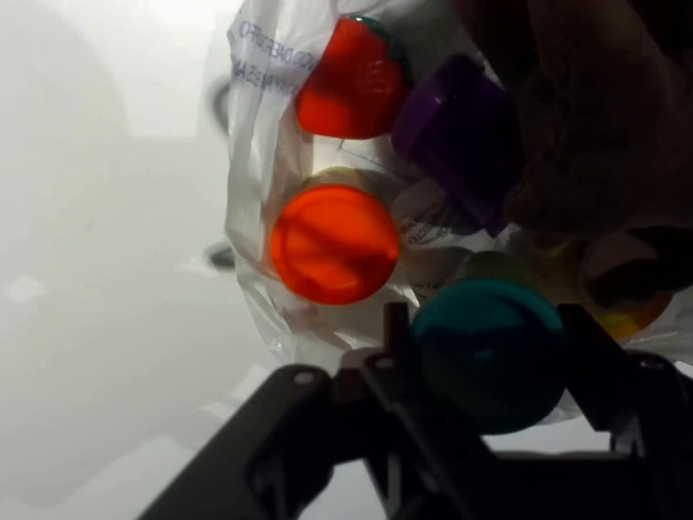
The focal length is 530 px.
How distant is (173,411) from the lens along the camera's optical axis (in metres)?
0.329

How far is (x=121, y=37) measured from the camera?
9.17 inches

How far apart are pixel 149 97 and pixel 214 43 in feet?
0.126

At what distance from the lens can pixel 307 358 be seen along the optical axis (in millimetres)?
233

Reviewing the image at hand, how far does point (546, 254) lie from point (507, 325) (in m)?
0.075

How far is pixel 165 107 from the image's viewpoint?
0.808 ft

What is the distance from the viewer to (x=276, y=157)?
0.200 meters

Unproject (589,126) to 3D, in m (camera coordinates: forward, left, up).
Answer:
(0.137, -0.065, 0.036)

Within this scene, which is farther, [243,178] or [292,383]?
[243,178]

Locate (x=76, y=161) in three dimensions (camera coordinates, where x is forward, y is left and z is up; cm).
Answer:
(25.8, 12.5, 4.6)

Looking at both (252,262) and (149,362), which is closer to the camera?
(252,262)

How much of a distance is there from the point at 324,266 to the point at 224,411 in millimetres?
160

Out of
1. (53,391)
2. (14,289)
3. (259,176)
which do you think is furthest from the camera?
(53,391)

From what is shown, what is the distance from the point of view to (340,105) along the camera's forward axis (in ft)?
0.658

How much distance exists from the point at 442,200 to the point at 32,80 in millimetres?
185

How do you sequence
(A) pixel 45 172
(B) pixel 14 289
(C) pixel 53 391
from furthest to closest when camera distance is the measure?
(C) pixel 53 391 → (B) pixel 14 289 → (A) pixel 45 172

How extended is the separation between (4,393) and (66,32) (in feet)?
0.684

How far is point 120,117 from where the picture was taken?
248 millimetres

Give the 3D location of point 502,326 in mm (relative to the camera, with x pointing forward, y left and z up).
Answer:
(144, -43, -19)

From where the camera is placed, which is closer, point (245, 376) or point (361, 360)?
point (361, 360)

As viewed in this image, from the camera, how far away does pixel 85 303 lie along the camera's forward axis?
0.293 m

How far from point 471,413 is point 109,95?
0.206 m

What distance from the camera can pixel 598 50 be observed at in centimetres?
12.7
